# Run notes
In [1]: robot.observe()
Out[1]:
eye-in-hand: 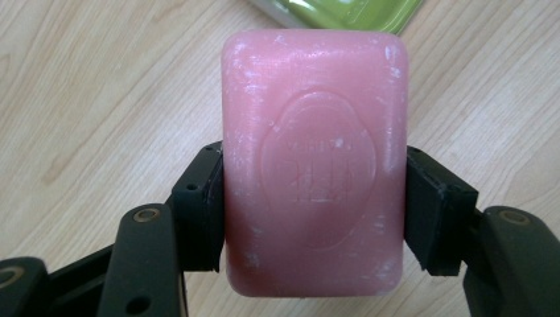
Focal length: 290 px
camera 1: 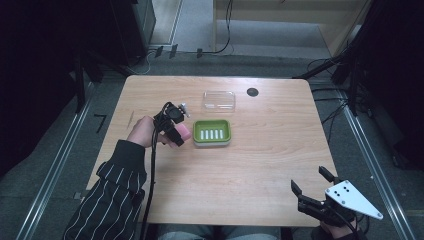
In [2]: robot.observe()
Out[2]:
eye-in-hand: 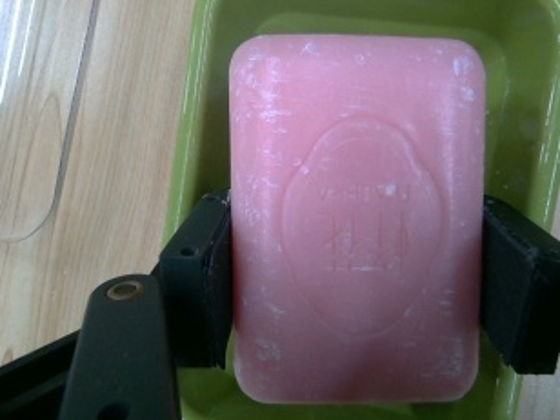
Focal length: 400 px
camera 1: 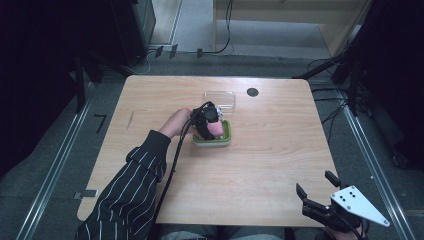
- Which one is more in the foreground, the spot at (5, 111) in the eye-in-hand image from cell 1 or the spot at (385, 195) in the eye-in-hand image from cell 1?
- the spot at (385, 195) in the eye-in-hand image from cell 1
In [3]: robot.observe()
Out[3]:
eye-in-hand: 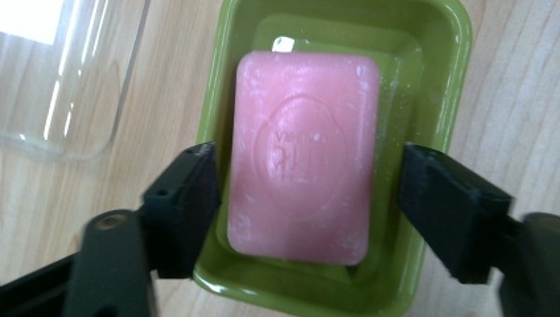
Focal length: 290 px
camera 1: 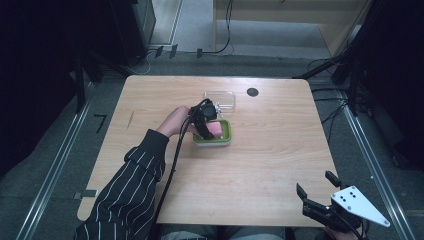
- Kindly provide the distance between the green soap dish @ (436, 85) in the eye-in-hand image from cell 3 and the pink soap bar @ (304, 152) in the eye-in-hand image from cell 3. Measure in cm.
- approx. 5.5 cm
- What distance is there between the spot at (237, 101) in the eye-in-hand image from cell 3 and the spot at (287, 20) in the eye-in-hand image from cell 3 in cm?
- approx. 4.4 cm
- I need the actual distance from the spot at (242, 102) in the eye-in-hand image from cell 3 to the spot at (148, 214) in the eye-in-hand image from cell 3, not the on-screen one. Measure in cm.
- approx. 5.2 cm
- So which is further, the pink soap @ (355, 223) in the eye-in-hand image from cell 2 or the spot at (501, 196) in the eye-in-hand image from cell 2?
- the spot at (501, 196) in the eye-in-hand image from cell 2
